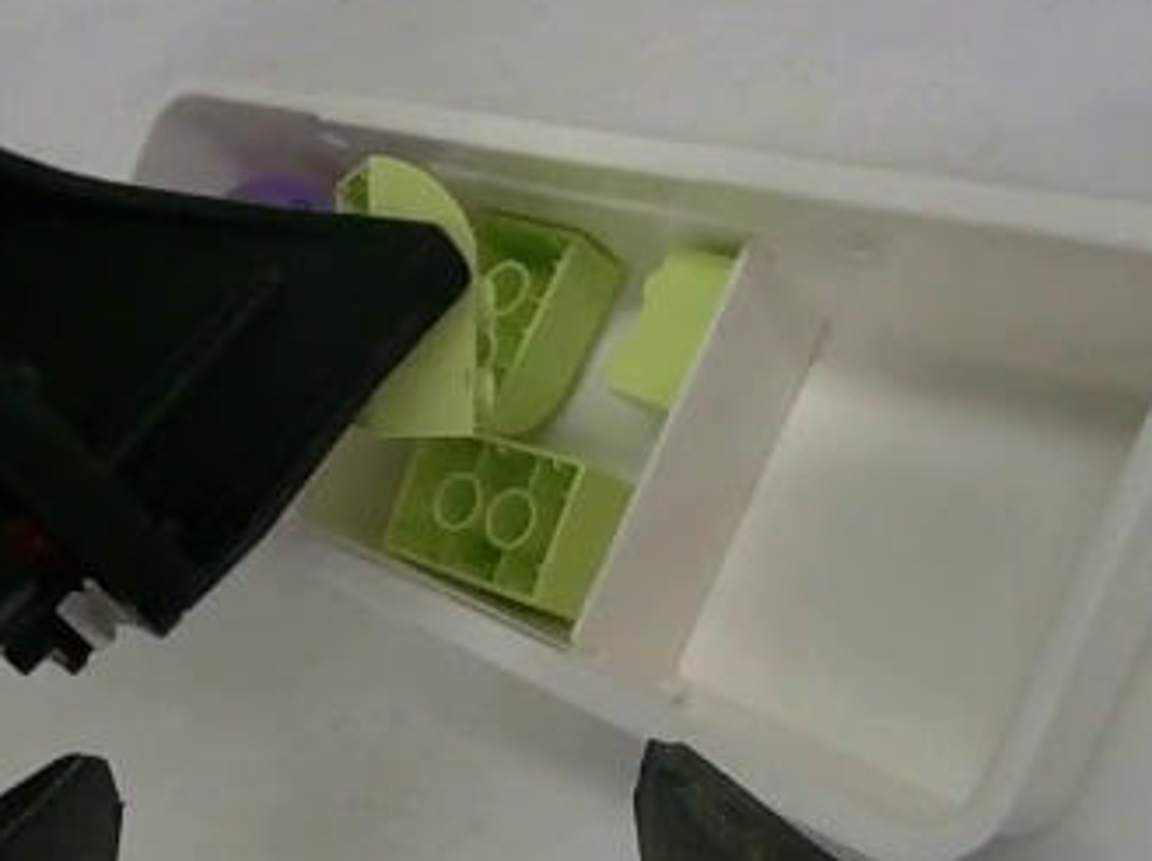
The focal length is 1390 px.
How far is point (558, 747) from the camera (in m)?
0.305
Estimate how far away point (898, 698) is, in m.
0.256
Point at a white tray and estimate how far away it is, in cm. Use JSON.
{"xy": [926, 477], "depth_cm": 26.2}
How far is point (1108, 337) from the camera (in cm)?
22.0
